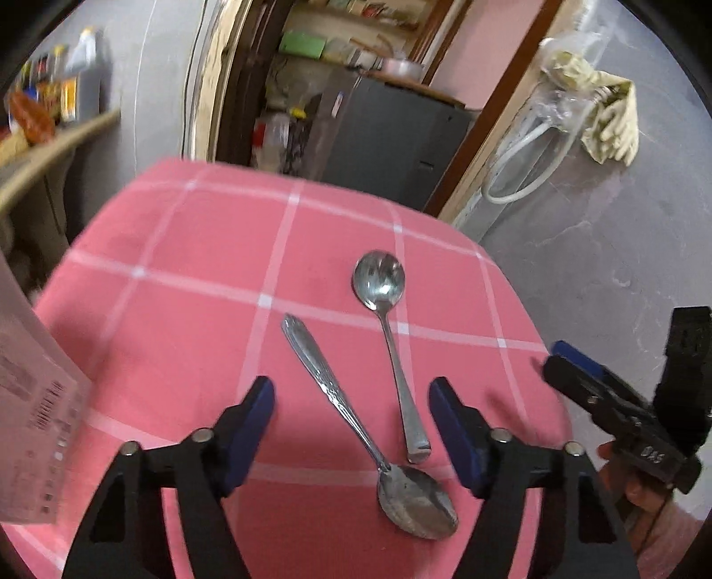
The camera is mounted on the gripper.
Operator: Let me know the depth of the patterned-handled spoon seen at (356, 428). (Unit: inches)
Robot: The patterned-handled spoon seen at (356, 428) sits about 5.8 inches away.
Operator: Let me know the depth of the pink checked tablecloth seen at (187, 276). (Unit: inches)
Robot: The pink checked tablecloth seen at (187, 276) sits about 6.5 inches away.
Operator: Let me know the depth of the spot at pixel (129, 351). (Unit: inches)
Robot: The spot at pixel (129, 351) sits about 4.8 inches away.
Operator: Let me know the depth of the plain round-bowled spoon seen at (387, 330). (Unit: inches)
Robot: The plain round-bowled spoon seen at (387, 330) sits about 7.7 inches away.
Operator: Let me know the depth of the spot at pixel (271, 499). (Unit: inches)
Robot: The spot at pixel (271, 499) sits about 4.3 inches away.
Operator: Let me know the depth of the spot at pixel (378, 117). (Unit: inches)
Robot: The spot at pixel (378, 117) sits about 30.6 inches away.
